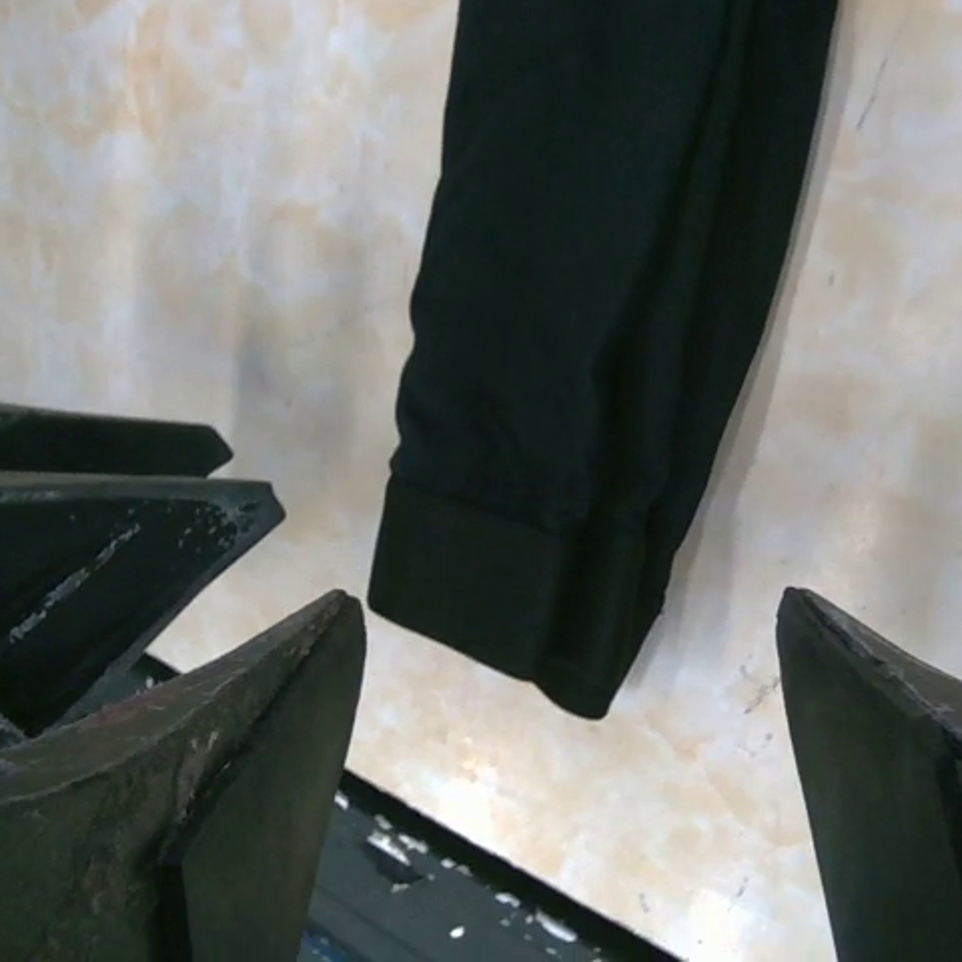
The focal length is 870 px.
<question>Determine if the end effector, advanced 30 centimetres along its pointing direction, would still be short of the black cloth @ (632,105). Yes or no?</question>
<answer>no</answer>
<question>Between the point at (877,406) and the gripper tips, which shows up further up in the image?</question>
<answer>the point at (877,406)</answer>
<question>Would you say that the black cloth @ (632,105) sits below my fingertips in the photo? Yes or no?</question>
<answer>no</answer>
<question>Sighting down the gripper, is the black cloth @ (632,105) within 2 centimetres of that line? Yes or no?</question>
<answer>no</answer>
